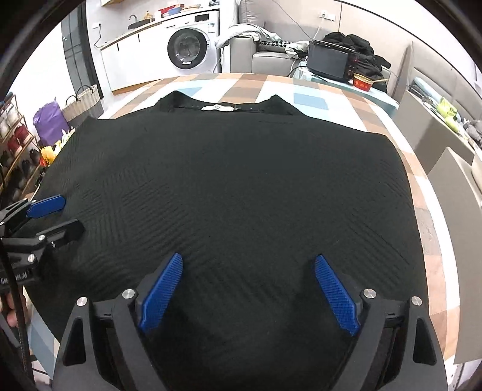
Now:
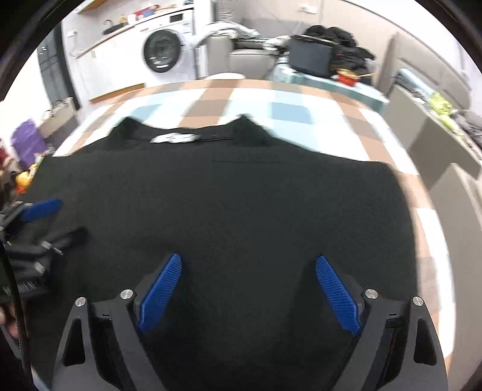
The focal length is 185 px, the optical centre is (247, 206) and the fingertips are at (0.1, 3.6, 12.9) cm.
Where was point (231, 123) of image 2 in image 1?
[263, 102]
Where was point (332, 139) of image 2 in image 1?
[343, 121]
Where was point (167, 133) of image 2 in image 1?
[212, 105]
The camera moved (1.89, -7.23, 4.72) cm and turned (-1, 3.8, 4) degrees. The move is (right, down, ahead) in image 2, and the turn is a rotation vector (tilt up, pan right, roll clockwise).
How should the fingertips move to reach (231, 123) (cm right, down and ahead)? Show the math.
Same point in image 1: (263, 102)
Lens distortion: too large to triangulate
Depth by eye ≈ 22.0 cm
Right of the camera ≈ -2.2 cm
Down from the camera ≈ -10.7 cm
From the fingertips = (right, down, depth) - fingertips = (-2.2, -10.7, 22.0) - (0.1, 3.6, 12.9) = (-2.3, -14.3, 9.1) cm
If I closed now, would that point be between the fingertips? no
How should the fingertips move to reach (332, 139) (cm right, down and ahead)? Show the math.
Same point in image 1: (343, 121)
Lens distortion: too large to triangulate
Depth by eye ≈ 23.6 cm
Right of the camera ≈ 12.2 cm
Down from the camera ≈ -9.7 cm
From the fingertips = (right, down, depth) - fingertips = (12.2, -9.7, 23.6) - (0.1, 3.6, 12.9) = (12.1, -13.3, 10.7) cm
If I closed now, would that point be between the fingertips? no
